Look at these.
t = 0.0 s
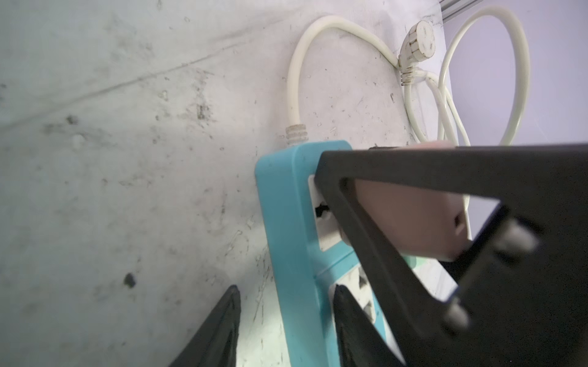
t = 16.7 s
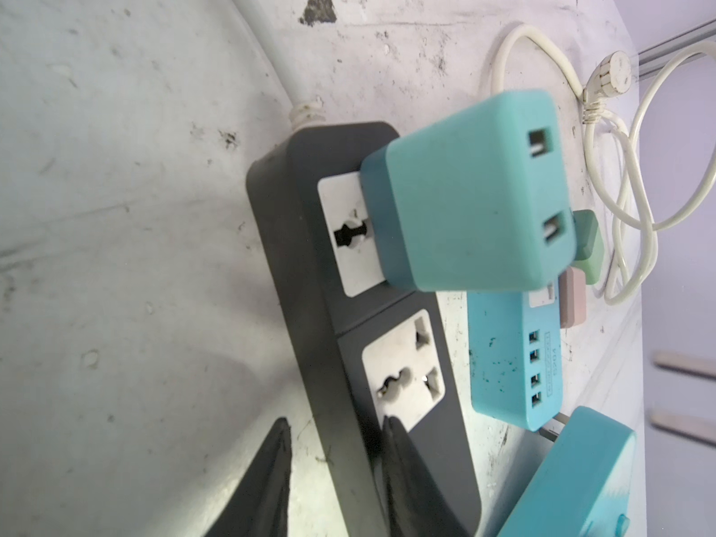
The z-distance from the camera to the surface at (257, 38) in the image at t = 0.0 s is 12.1 cm.
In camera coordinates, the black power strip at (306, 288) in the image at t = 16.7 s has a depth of 9.1 cm.
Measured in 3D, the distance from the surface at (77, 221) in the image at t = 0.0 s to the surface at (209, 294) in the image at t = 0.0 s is 5.4 cm.
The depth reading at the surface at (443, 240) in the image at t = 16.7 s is 7.6 cm.
